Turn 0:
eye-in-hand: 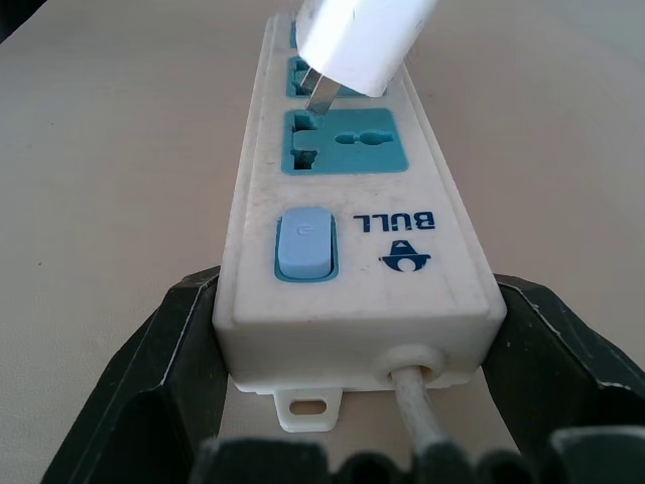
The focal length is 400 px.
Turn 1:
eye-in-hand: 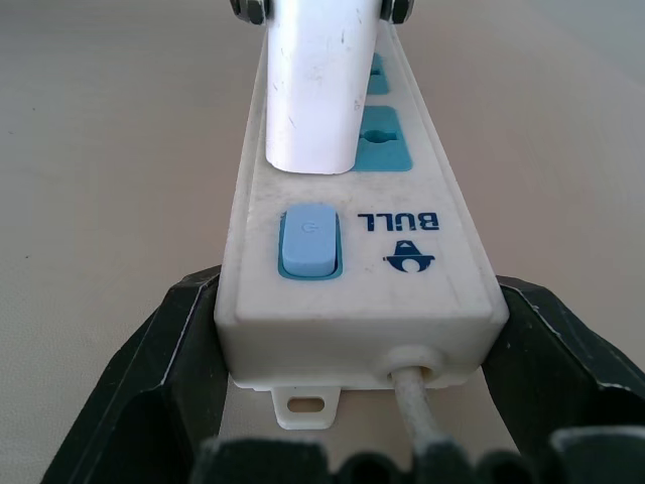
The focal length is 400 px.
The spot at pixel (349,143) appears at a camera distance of 9.6 centimeters.
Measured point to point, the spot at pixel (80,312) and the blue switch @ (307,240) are 7.6 centimeters apart.
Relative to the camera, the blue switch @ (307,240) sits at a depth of 8.1 centimeters.
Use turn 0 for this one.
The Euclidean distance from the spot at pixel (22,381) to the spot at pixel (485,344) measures 11.5 centimeters.
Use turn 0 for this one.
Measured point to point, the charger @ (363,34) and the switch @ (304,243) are 4.8 centimeters apart.
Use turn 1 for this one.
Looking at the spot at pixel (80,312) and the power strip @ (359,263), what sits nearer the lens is the power strip @ (359,263).
